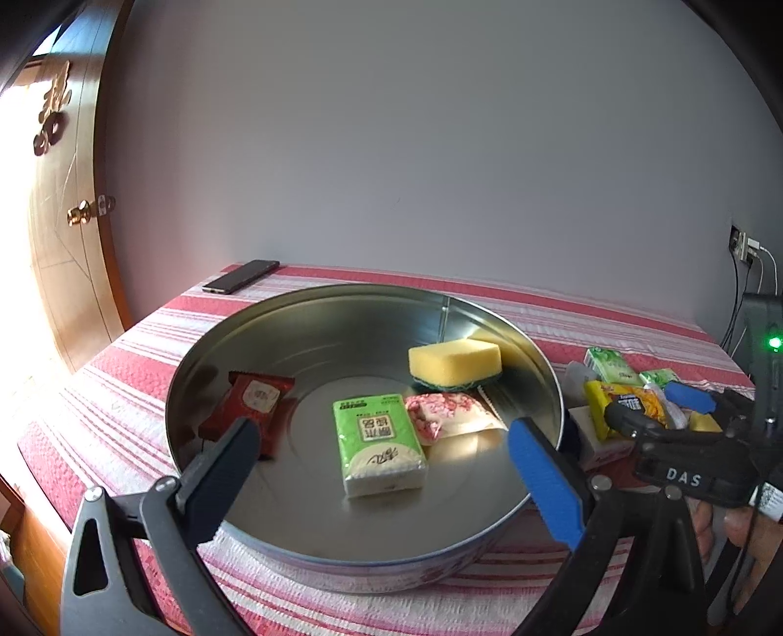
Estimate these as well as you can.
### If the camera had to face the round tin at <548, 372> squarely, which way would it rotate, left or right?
right

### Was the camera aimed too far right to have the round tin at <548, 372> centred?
no

